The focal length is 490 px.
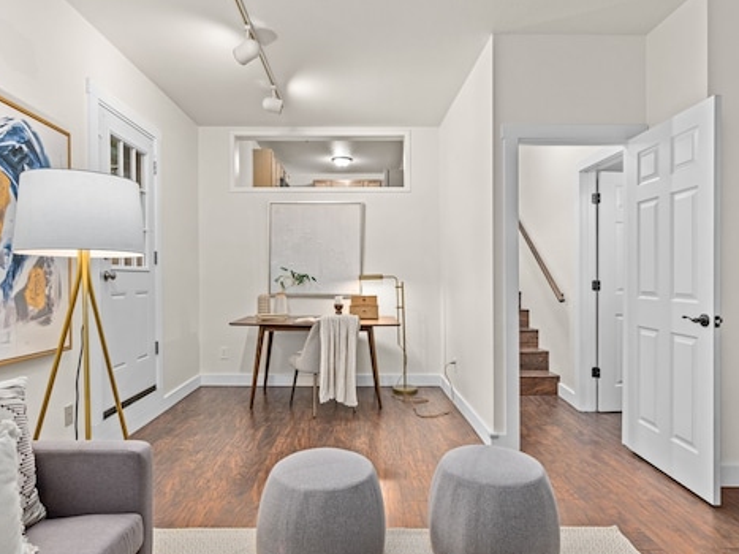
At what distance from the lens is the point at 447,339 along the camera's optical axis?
474cm

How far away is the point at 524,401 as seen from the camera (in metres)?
4.44

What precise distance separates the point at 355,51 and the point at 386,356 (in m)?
2.90

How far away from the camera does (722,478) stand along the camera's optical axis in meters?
2.60

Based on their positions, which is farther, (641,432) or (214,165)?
(214,165)

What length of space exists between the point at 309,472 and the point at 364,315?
272 cm

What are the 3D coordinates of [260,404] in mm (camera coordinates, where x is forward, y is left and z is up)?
(4256, 957, -1115)

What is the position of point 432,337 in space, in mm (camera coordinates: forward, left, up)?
(4998, -641, -622)

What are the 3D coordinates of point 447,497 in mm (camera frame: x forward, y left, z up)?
(1818, -287, -821)

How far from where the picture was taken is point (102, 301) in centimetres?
308

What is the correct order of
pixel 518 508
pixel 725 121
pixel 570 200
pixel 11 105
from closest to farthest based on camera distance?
pixel 518 508, pixel 11 105, pixel 725 121, pixel 570 200

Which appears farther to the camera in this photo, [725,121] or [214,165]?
[214,165]

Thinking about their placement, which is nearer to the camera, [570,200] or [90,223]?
[90,223]

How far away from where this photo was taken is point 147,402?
3730 millimetres

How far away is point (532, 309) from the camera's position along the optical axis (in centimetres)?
525

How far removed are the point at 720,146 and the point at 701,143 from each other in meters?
0.14

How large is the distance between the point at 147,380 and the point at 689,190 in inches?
150

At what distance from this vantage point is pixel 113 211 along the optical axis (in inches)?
72.6

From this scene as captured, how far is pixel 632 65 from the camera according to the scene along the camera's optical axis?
315 centimetres

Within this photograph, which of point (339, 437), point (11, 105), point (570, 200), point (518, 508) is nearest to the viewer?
point (518, 508)

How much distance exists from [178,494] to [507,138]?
278 centimetres

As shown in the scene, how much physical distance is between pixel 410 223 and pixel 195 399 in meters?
2.67

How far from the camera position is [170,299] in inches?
165
